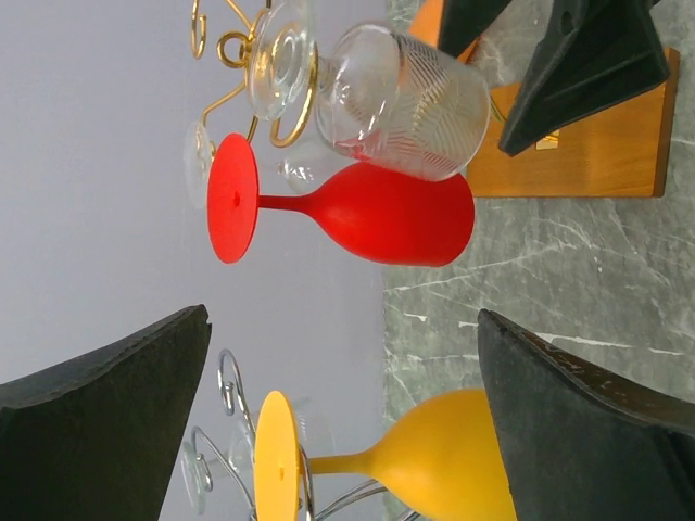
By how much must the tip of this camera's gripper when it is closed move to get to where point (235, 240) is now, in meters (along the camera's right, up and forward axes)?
(-0.062, 0.030, 0.123)

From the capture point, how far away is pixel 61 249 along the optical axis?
51.1cm

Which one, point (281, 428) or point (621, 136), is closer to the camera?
point (281, 428)

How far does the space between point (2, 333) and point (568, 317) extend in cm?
57.5

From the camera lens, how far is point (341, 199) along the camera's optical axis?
30.5 centimetres

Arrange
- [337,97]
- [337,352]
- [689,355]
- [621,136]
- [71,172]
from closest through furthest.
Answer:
1. [337,97]
2. [689,355]
3. [621,136]
4. [71,172]
5. [337,352]

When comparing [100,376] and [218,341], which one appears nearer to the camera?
[100,376]

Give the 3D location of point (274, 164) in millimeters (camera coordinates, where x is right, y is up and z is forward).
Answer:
(-98, 130, 638)

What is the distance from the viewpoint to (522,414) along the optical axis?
10.7 cm

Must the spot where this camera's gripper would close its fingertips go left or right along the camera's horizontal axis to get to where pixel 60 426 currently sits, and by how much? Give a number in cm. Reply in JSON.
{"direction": "left", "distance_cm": 4.5}

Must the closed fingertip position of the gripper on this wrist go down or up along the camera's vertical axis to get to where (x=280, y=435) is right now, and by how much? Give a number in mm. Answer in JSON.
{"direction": "down", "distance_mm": 70}

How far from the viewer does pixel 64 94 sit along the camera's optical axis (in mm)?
510

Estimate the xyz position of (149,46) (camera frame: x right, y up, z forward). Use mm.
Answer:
(-232, 251, 552)

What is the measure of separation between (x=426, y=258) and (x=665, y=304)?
0.732ft

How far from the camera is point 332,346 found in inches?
27.11

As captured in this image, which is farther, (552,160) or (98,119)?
(98,119)

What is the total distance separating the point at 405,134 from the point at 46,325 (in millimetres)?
460

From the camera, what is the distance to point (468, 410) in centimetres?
26.2

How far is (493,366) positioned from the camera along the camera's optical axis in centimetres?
13.0

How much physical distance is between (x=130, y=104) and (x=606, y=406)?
588 millimetres

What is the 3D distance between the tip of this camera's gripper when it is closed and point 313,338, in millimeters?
533

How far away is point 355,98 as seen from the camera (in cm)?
22.5

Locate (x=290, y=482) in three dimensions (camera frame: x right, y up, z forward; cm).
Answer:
(-2.7, -10.4, 21.9)

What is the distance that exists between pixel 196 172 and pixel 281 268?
27.1cm

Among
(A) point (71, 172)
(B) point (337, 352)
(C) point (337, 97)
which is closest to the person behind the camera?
(C) point (337, 97)

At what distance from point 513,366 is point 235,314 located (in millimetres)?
535

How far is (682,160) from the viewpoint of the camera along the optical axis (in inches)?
14.79
